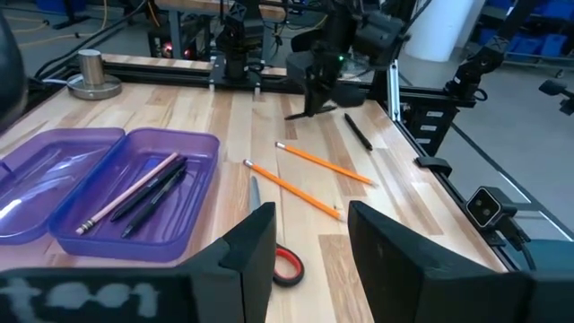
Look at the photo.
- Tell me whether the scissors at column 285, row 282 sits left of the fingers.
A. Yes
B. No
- A.
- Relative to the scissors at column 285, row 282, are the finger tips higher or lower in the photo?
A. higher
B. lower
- A.
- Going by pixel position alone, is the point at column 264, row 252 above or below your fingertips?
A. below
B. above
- A.
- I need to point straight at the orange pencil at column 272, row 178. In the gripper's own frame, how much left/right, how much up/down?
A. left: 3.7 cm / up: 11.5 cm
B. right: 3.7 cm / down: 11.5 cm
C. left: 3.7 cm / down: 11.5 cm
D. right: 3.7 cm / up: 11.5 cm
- C.
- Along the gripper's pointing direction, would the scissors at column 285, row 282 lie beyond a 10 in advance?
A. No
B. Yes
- A.
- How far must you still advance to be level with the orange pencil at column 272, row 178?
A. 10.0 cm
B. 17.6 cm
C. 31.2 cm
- C.
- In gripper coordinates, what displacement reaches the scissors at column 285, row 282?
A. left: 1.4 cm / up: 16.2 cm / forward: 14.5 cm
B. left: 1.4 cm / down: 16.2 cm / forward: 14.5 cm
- B.
